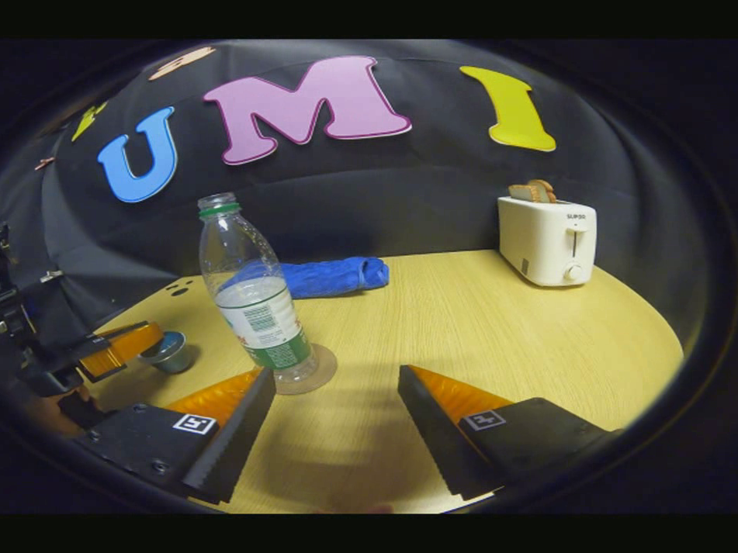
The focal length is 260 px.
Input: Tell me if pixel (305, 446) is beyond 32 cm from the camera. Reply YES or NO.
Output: NO.
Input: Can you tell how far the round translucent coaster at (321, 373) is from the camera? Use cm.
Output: 23.4 cm.
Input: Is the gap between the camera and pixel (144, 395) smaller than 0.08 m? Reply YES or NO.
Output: NO.
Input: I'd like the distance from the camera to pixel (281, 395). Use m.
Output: 0.208 m.
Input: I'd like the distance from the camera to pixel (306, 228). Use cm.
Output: 51.7 cm.
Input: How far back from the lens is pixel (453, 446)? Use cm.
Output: 7.0 cm.
